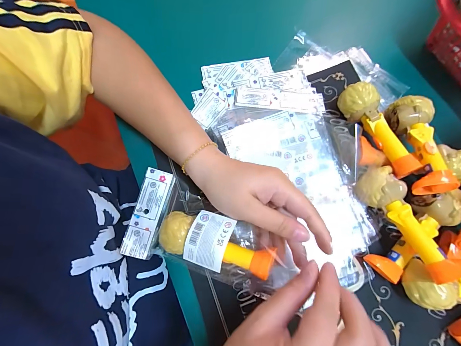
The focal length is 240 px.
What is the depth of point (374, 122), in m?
0.264
